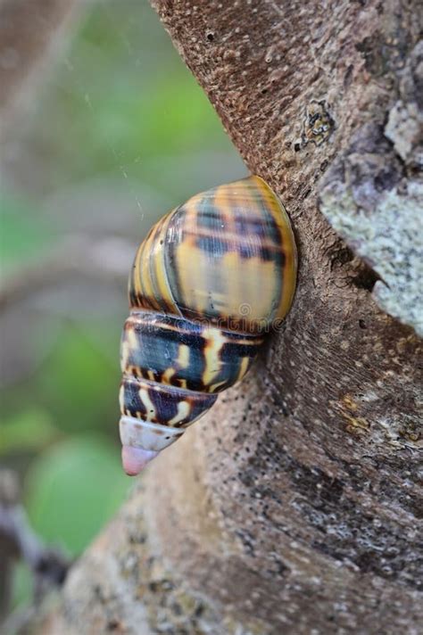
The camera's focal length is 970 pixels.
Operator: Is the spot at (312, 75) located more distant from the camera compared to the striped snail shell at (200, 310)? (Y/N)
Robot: N
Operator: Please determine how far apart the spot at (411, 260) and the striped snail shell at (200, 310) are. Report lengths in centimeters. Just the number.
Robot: 4.1
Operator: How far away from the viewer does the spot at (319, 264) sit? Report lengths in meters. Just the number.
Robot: 0.146
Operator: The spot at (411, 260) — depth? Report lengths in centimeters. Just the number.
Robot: 13.6
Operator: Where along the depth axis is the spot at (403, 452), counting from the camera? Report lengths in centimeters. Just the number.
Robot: 14.9
